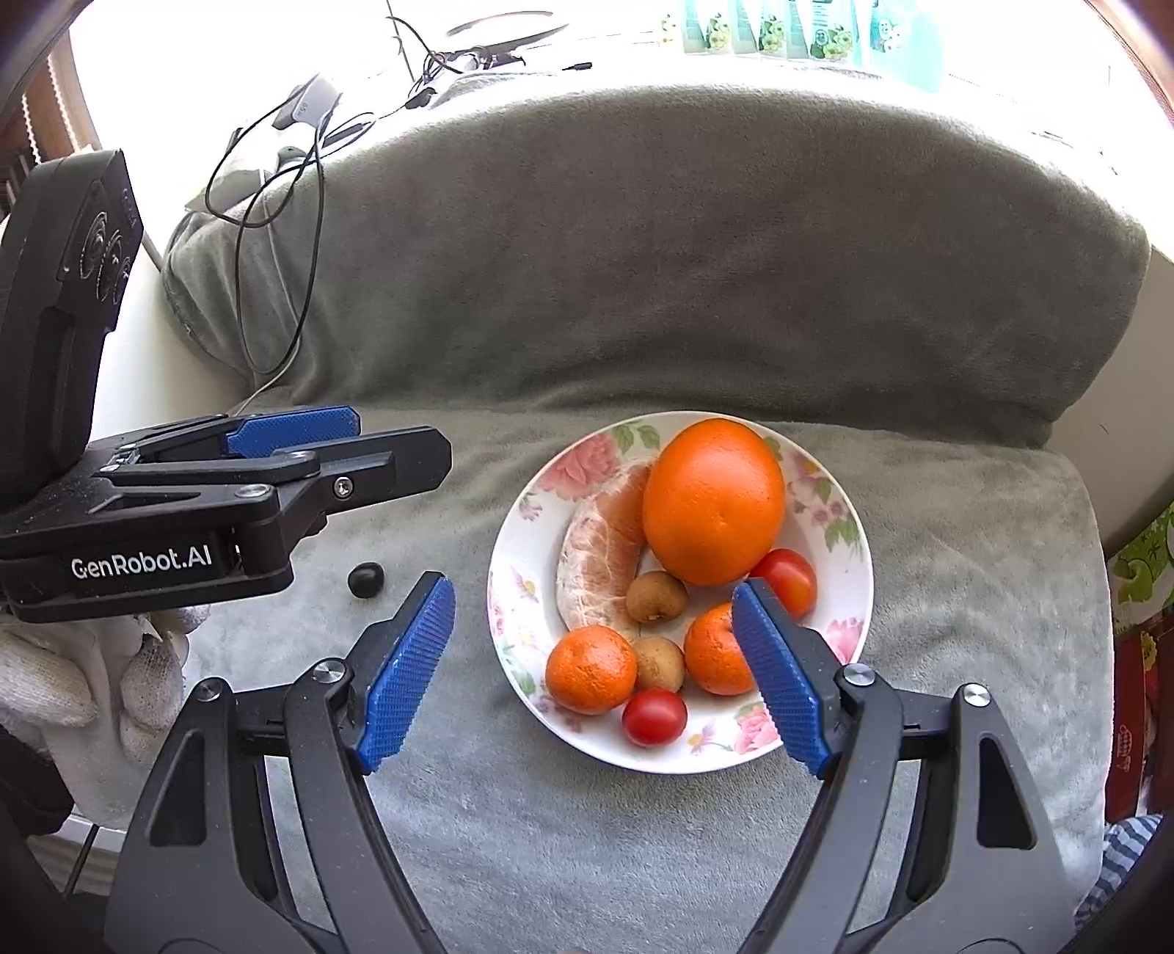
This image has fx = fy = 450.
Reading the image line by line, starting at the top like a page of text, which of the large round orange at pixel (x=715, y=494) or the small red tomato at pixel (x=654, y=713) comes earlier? the large round orange
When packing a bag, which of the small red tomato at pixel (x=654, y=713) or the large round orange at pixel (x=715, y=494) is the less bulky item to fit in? the small red tomato
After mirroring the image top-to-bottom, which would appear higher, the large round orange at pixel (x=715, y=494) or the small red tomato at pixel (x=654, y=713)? the small red tomato
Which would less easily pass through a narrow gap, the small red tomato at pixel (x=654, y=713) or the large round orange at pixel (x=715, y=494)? the large round orange
